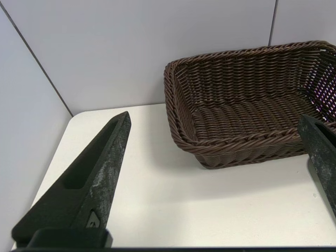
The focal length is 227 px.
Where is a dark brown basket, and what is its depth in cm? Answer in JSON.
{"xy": [252, 140], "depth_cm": 25.8}
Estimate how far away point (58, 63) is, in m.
0.39
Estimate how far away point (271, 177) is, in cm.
33.5
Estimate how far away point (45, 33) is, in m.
0.35
